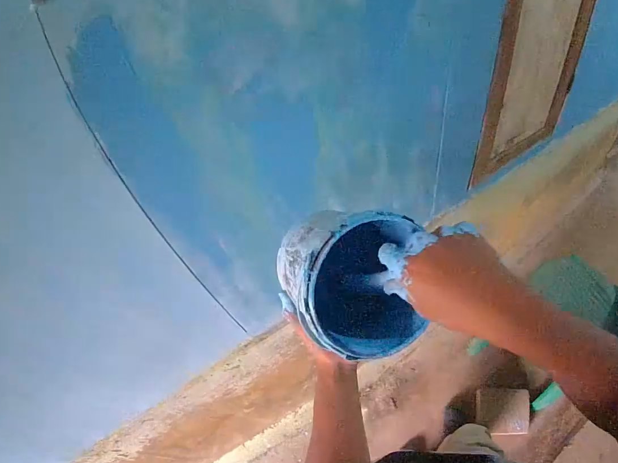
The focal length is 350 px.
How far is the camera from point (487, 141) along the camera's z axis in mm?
751

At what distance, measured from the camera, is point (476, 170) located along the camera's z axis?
812 mm

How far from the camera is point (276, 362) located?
2.961 ft

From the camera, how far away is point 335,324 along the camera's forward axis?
0.374 metres

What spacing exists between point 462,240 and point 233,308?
51.6 centimetres

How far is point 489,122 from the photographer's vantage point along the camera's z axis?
2.306ft

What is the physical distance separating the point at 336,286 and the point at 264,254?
0.848 ft

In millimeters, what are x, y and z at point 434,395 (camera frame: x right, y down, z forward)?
(499, 693, 1272)

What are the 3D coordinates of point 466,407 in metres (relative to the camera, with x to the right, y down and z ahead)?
(0.620, 0.738, 1.194)

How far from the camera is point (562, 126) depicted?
3.059ft

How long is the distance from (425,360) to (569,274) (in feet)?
2.440

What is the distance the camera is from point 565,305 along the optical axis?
33.82 inches

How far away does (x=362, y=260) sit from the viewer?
0.361 m

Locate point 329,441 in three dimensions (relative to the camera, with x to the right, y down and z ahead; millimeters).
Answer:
(13, 282, 408)

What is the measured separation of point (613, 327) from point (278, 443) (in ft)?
4.474

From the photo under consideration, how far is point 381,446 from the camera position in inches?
46.07
